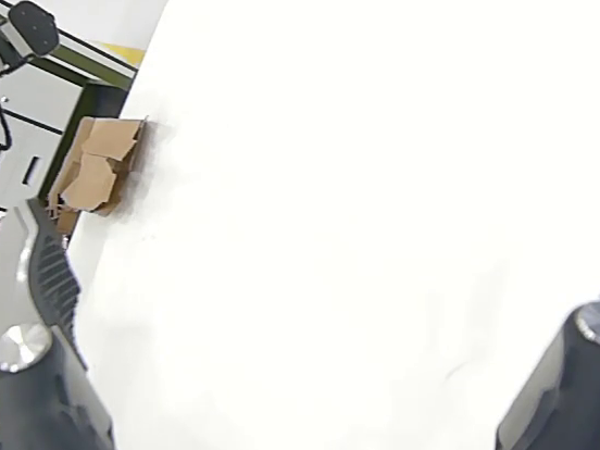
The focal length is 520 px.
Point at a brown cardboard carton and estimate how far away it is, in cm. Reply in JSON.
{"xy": [95, 171], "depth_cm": 74.6}
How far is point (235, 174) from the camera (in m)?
0.587
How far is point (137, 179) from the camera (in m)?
0.724
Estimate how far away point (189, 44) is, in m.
0.746
